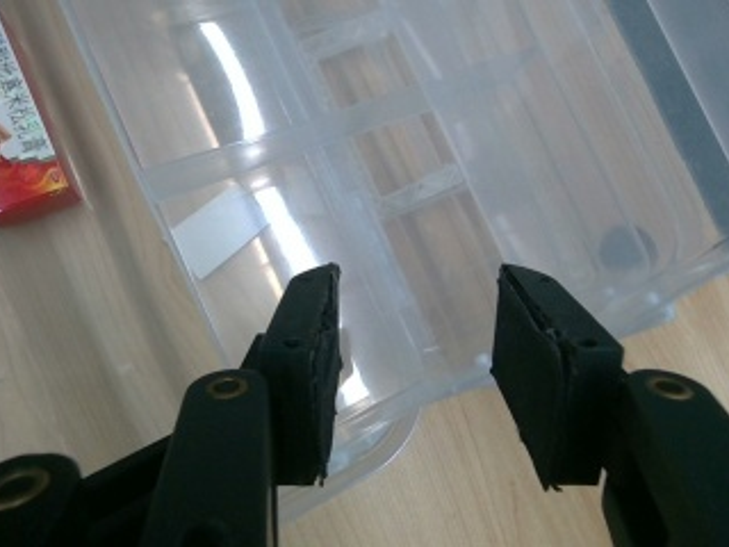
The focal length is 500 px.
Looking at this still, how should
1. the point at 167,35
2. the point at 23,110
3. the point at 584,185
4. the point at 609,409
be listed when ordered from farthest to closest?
the point at 584,185
the point at 167,35
the point at 23,110
the point at 609,409

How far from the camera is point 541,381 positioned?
80mm

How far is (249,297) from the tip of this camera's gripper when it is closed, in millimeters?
184

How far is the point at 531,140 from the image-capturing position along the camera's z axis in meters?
0.339

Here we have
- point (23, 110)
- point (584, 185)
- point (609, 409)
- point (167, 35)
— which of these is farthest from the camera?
point (584, 185)

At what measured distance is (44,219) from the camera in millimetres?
263

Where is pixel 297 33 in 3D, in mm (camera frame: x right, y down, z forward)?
(-43, -154, 317)

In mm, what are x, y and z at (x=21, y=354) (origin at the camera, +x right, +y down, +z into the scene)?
(-171, 40, 250)

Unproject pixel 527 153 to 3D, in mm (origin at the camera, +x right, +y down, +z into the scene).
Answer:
(112, -82, 336)

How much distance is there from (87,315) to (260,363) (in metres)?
0.225

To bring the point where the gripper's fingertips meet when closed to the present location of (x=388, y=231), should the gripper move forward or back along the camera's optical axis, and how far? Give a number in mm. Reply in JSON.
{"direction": "forward", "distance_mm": 194}

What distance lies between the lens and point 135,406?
0.844 ft

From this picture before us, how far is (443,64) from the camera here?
0.337m

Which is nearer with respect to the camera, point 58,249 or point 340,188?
point 58,249

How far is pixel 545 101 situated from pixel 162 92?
0.253m

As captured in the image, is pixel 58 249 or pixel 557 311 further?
pixel 58 249

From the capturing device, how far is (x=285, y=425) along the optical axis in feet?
0.250

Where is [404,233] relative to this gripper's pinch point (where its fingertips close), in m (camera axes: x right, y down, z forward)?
(0.013, -0.031, 0.196)

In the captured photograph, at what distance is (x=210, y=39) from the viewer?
0.992 ft

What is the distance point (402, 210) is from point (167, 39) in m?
0.173

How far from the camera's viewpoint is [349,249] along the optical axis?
0.298 meters

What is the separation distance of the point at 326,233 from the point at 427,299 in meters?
0.073

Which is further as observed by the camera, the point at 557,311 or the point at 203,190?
the point at 203,190

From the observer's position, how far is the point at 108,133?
0.914ft

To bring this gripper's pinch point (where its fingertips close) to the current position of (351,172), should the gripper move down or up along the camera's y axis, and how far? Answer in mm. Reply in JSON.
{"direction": "up", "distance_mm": 69}

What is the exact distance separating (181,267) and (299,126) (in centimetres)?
11.1

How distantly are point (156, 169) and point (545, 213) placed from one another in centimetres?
24.5
